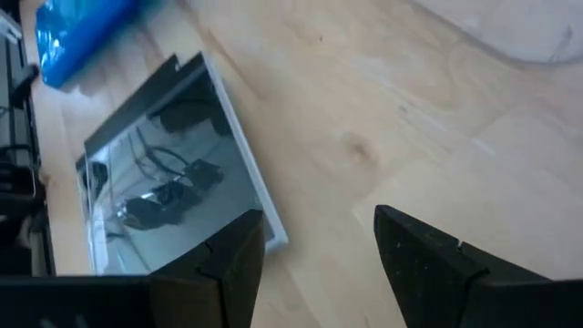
left/right distance from the fingertips to the blue case at column 77, row 23
Measure in millimeters.
Left 226 millimeters.
Compute the distance along the gripper's forward axis from the finger tips to the blue case at column 77, row 23. Measure in millimeters.
228 millimeters.
In the wrist cam, what up/down offset separates the end effector's pointing axis from the blue case at column 77, row 23? Measure in millimeters.
Up 86 millimeters.
